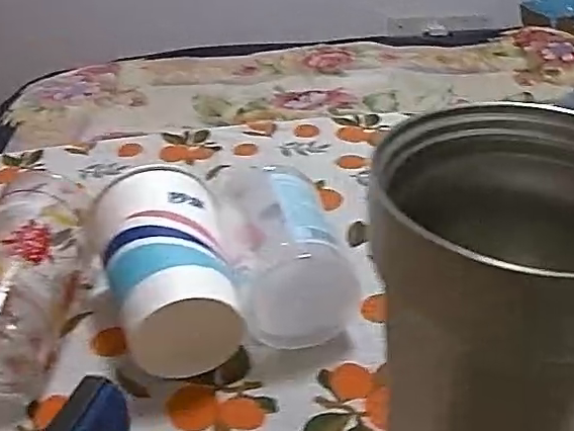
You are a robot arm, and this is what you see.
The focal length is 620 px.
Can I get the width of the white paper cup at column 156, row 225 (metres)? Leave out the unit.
0.053
